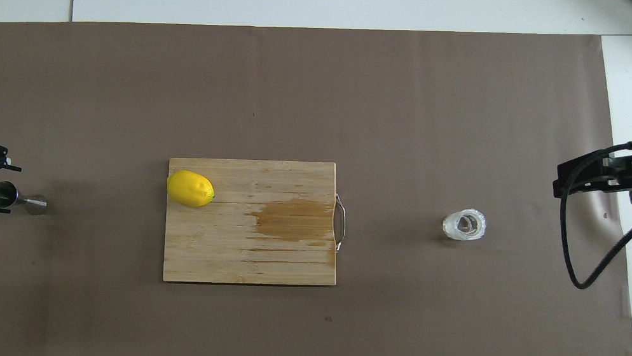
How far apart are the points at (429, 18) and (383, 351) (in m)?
0.702
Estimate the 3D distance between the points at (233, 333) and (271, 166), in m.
0.334
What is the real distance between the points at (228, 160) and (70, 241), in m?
0.349
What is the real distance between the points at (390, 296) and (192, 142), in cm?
50.0
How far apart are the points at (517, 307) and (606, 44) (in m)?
0.599
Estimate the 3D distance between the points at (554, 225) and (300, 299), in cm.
54.0
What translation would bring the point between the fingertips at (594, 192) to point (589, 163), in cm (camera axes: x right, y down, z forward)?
-7.0, -3.0, -8.2
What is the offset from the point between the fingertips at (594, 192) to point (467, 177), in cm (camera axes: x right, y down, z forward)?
2.2, -3.3, 35.9
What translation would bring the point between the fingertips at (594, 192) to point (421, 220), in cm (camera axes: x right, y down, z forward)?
-7.4, 5.5, 35.4
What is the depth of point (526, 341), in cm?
84.7
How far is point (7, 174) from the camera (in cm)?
88.1
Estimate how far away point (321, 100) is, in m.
0.907
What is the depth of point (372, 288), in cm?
85.7
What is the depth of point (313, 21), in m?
0.937
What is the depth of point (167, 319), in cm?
84.6
